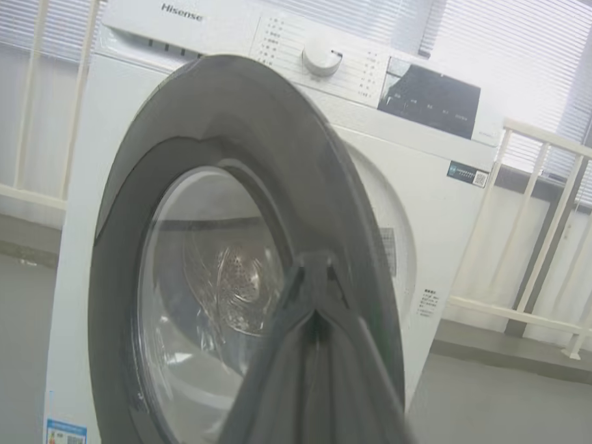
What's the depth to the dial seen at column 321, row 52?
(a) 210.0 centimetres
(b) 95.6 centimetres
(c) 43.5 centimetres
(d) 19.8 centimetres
c

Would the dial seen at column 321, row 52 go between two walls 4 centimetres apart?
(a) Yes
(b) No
b

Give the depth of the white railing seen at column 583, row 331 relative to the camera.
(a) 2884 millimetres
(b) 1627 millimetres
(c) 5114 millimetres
b

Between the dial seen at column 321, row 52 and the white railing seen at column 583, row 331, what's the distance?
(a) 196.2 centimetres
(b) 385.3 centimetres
a

